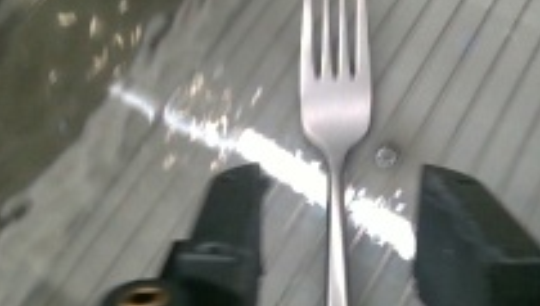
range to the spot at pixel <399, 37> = 0.196 meters
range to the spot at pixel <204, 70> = 0.199 meters
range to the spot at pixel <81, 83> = 0.176 meters
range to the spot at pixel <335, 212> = 0.173 meters
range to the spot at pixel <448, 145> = 0.179 meters
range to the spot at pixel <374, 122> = 0.185 meters
